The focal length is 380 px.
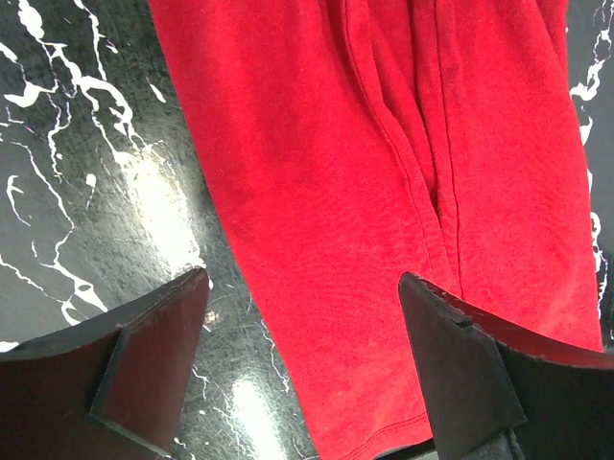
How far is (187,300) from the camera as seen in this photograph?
0.123m

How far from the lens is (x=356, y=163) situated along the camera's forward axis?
8.63 inches

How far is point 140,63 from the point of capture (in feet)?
0.615

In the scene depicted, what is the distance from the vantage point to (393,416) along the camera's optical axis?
297 millimetres

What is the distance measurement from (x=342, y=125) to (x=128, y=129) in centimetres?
11.6

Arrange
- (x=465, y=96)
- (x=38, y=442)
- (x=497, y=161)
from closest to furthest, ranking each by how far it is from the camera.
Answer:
(x=38, y=442)
(x=465, y=96)
(x=497, y=161)

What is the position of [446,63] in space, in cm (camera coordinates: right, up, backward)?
(7.5, 9.3, -20.2)

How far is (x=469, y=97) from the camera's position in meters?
0.213

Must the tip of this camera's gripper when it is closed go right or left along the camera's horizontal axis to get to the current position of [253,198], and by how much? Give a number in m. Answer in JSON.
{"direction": "left", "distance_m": 0.030}

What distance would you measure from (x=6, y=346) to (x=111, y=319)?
0.635ft

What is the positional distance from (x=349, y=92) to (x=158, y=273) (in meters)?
0.154

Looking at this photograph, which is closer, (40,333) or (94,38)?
(94,38)

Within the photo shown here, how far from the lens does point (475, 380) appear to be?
3.31 inches

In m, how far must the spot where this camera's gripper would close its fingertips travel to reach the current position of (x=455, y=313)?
0.065

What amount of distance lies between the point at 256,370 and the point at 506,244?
196mm

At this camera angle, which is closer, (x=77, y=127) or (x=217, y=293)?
(x=77, y=127)

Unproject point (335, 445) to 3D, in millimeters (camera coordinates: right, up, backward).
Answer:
(21, -169, -296)

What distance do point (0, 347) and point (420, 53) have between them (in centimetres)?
29.6

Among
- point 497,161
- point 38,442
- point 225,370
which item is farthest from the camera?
point 225,370

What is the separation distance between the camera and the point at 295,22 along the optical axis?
0.188 meters

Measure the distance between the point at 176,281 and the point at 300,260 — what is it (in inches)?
4.57

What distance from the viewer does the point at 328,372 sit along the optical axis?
26.7 cm

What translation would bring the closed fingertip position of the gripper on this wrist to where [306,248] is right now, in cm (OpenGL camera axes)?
(0.1, 1.0, -8.5)

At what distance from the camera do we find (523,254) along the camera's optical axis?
0.874 feet

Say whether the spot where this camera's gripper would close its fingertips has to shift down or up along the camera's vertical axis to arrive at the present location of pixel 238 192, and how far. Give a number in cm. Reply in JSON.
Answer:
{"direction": "up", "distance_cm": 4.3}

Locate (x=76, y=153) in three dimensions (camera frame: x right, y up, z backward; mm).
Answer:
(-123, 42, -196)

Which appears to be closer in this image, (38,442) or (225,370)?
(38,442)
